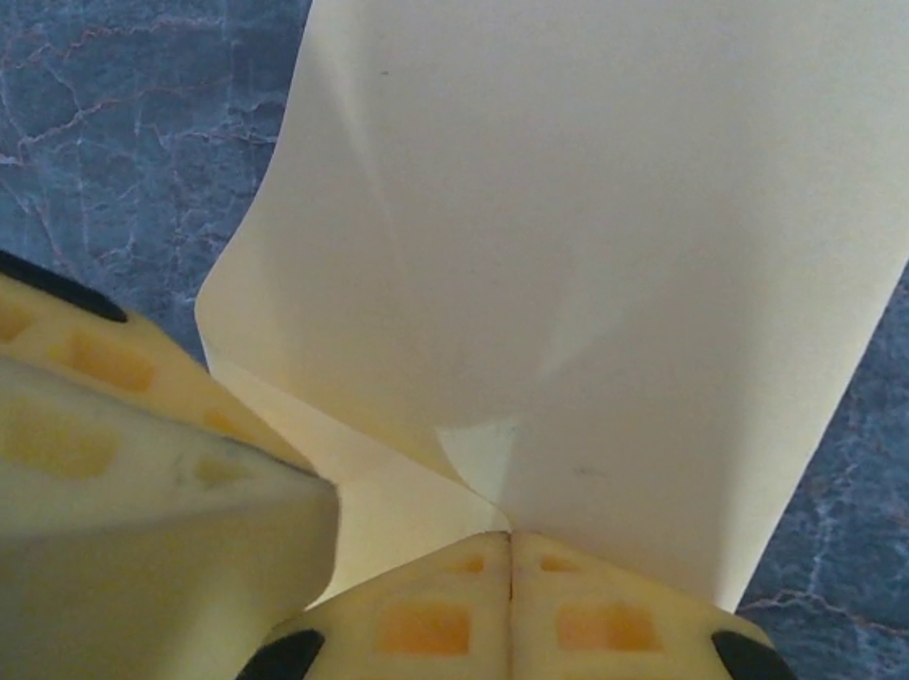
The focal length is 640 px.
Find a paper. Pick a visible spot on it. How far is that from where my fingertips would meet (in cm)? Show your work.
Where the fingertips would meet: pixel (517, 564), depth ≈ 9.3 cm
Paper: pixel (576, 242), depth ≈ 9.2 cm
Ahead = object depth - fingertip depth = 9.2 - 9.3 = -0.1 cm
Right of the fingertips ≈ 0.8 cm
Down from the fingertips ≈ -4.7 cm
Distance = √(ahead² + right² + down²) = √((-0.1)² + 0.8² + (-4.7)²) = 4.8 cm
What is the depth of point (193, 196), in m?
0.118
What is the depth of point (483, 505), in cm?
9.7
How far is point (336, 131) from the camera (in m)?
0.106
